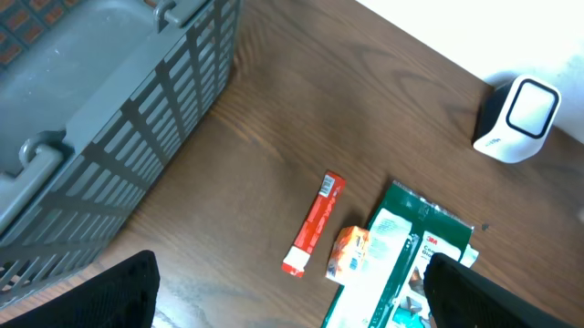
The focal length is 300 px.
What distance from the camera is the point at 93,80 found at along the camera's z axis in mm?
416

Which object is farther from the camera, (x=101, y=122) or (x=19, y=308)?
(x=19, y=308)

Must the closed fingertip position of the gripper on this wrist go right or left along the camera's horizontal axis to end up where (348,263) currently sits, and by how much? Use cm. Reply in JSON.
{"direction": "right", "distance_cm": 6.8}

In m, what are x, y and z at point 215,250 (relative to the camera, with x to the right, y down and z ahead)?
(-0.106, 0.116, 0.400)

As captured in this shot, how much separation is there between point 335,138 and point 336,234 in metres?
0.149

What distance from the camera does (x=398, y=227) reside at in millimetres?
423

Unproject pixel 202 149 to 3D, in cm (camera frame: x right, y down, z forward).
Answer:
(-13.4, -2.1, 43.0)

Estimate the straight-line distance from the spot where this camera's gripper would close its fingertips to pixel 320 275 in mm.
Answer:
346

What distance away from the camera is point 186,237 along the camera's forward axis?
0.397 metres

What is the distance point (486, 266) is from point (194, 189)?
1.533ft

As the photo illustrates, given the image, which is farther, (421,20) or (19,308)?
(421,20)

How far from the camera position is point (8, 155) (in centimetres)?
37.1

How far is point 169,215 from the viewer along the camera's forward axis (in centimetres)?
40.0

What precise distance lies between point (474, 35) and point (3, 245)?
639mm

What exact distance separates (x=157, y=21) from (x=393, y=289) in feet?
1.332

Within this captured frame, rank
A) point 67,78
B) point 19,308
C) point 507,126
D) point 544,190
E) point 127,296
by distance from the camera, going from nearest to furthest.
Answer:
point 127,296, point 19,308, point 67,78, point 507,126, point 544,190

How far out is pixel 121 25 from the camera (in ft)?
1.452

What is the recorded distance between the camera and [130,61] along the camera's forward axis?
20.2cm

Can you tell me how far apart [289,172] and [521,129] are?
377mm

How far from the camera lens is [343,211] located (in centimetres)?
44.7

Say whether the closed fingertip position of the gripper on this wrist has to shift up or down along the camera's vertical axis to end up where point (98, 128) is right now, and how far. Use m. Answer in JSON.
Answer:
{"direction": "up", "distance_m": 0.056}

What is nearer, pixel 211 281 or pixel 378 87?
pixel 211 281

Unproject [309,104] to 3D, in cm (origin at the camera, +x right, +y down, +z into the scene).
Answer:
(2.5, -9.7, 48.2)

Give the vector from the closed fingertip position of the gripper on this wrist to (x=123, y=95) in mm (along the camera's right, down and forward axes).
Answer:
(-113, -80, 101)

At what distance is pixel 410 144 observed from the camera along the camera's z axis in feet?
1.635

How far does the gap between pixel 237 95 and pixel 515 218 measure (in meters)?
0.508

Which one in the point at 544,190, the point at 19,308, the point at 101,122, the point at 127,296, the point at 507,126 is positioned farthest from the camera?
the point at 544,190
